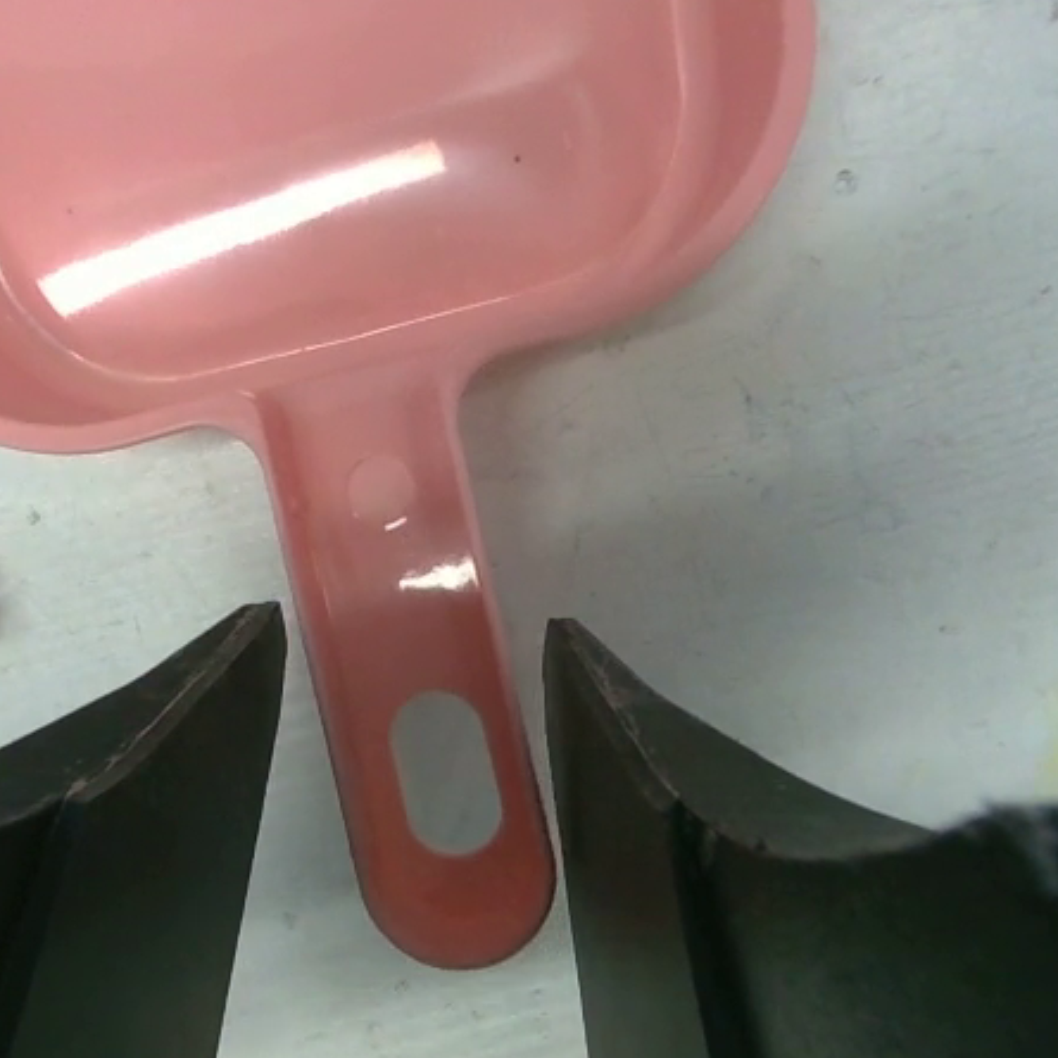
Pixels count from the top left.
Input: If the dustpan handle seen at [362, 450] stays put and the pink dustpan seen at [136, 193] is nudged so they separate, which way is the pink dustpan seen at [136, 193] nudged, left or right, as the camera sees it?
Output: Left
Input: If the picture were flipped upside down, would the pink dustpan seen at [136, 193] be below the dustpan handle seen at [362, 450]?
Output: Yes
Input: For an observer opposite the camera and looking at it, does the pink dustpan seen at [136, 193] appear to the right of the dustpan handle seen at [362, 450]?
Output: Yes
